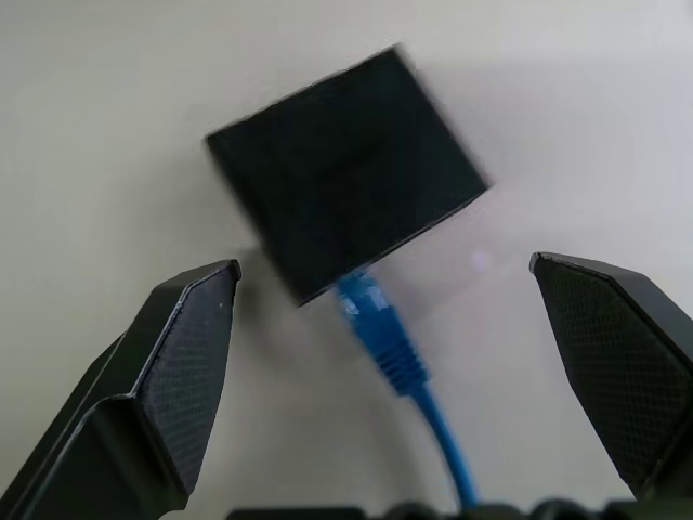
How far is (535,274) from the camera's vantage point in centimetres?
10.2

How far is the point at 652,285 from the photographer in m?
0.073

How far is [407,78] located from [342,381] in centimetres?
7.9

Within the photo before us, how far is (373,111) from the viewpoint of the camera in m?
0.108

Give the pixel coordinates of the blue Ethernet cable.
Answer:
(389, 351)

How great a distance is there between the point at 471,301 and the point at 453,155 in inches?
1.48

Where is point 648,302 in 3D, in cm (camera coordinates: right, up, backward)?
(4.9, -0.7, -6.8)

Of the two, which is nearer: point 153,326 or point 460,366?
point 153,326

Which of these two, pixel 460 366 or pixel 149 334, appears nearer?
pixel 149 334

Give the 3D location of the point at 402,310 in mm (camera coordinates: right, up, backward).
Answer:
(16, -13, -110)

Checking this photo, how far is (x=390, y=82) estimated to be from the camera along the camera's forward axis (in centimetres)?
11.0

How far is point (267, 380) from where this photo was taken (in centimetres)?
10.0

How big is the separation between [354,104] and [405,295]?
5.0 cm

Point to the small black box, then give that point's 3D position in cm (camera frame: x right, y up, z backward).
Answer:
[344,174], at (0.1, 2.0, -10.3)

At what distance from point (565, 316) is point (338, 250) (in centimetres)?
5.0

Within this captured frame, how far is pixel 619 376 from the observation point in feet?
0.232

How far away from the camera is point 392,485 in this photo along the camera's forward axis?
0.321 ft

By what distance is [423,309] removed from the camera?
110mm
